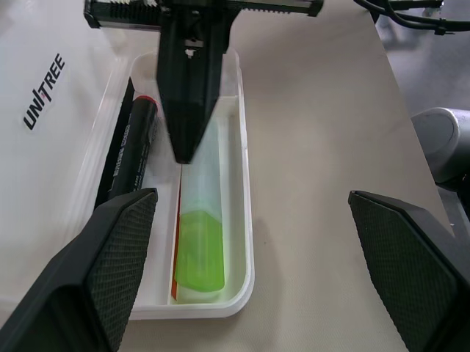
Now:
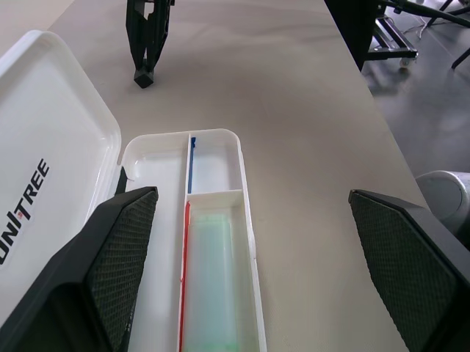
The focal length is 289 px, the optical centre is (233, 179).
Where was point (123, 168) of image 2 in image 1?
[130, 79]
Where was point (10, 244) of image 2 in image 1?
[37, 116]
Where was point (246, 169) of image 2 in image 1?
[243, 86]
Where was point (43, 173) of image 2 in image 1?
[60, 66]
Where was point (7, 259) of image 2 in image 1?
[35, 127]
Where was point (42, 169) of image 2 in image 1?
[59, 63]
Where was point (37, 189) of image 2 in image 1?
[56, 78]
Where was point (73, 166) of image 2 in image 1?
[85, 68]
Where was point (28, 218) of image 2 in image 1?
[49, 100]
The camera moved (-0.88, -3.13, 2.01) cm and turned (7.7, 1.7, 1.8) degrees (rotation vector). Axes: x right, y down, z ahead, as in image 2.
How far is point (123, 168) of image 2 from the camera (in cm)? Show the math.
Match in image 1: (130, 79)
Lens distortion: small
With the camera's turn undone = (130, 79) rotated by (-7.7, -1.7, -1.8) degrees = (122, 123)
Disparity in y = 123 - 168 = -45 px
Pixels from centre = 123 - 179 = -56 px
Depth = (focal length × move down - pixels from centre × move ahead) / disparity = (289 × (-3.13) - (-56) × 2.01) / (-45) = (-904.57 - (-112.56)) / (-45) = -792.01 / (-45) = 17.6 cm
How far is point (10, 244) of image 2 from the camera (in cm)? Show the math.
Match in image 1: (37, 116)
Lens distortion: small
With the camera's turn undone = (37, 116) rotated by (-7.7, -1.7, -1.8) degrees = (27, 161)
Disparity in y = 161 - 244 = -83 px
Pixels from centre = 161 - 179 = -18 px
Depth = (focal length × move down - pixels from centre × move ahead) / disparity = (289 × (-3.13) - (-18) × 2.01) / (-83) = (-904.57 - (-36.18)) / (-83) = -868.39 / (-83) = 10.5 cm
